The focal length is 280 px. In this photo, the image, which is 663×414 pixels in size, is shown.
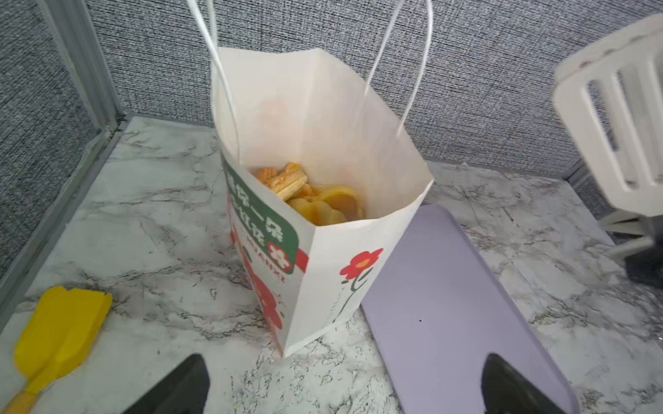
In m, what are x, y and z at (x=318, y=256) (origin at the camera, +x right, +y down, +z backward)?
(-0.008, 0.031, -0.184)

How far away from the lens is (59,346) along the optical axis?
0.313 m

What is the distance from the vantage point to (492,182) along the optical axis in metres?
0.698

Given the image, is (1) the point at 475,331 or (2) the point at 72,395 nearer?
(2) the point at 72,395

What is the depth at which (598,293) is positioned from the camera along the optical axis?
1.787 ft

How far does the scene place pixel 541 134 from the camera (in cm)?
72.0

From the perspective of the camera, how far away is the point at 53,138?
474mm

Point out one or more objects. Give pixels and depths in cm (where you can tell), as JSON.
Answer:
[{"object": "fake bread", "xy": [310, 196]}, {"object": "paper bag", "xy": [328, 292], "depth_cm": 24.5}]

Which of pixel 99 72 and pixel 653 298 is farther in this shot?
pixel 653 298

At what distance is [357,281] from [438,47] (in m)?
0.502

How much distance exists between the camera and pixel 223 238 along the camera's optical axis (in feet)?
1.457

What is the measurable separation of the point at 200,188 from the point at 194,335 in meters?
0.236

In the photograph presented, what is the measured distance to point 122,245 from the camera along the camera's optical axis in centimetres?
40.6

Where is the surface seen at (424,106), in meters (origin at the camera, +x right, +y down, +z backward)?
(0.217, -0.218, -0.643)

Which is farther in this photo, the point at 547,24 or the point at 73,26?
the point at 547,24

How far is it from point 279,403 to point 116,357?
0.632 ft

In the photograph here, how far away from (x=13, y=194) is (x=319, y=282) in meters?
0.479

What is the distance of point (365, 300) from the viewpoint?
42.4 cm
